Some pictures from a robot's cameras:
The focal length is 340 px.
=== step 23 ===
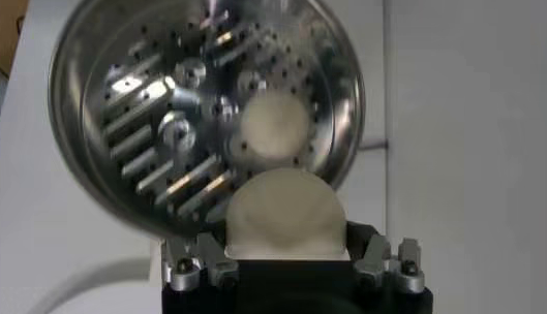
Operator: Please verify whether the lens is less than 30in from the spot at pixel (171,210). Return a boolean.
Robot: true
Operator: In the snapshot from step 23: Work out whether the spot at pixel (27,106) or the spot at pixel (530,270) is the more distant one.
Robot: the spot at pixel (27,106)
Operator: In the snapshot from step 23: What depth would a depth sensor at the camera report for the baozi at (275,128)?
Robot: about 13.8in
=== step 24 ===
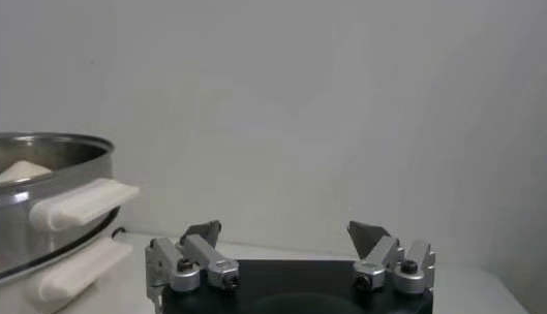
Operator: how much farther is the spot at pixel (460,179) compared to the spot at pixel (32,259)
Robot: about 10.1in
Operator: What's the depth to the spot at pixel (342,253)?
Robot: about 23.3in
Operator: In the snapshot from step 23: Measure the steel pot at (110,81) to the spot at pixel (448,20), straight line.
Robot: about 20.5in
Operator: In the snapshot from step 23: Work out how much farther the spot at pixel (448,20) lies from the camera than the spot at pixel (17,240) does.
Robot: about 3.9in
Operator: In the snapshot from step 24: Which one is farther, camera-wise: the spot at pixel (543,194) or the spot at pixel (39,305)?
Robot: the spot at pixel (543,194)
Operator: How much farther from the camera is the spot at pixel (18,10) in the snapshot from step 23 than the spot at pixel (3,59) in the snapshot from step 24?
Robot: 22.5in
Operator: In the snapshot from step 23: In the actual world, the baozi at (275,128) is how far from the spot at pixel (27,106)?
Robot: about 15.1in
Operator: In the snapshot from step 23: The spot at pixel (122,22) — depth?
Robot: about 14.6in
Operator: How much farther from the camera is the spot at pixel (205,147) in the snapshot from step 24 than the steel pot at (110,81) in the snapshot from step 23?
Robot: 9.0in
